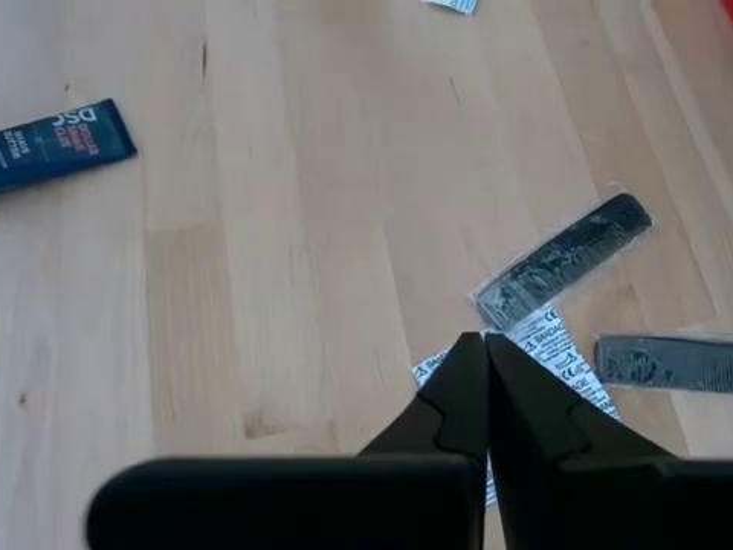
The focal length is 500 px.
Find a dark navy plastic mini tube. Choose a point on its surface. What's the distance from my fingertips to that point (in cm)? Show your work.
Where the fingertips would meet: pixel (488, 356), depth: about 10.9 cm
Dark navy plastic mini tube: pixel (78, 139), depth: about 29.9 cm
Forward = object depth - fingertip depth = 29.9 - 10.9 = 19.0 cm
Right of the fingertips: about -23.0 cm
Down from the fingertips: about -9.9 cm
Distance = sqrt(forward^2 + right^2 + down^2) = sqrt(19.0^2 + (-23.0)^2 + (-9.9)^2) = 31.4 cm
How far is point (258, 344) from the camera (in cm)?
27.7
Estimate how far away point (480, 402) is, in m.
0.07
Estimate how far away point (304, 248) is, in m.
0.30
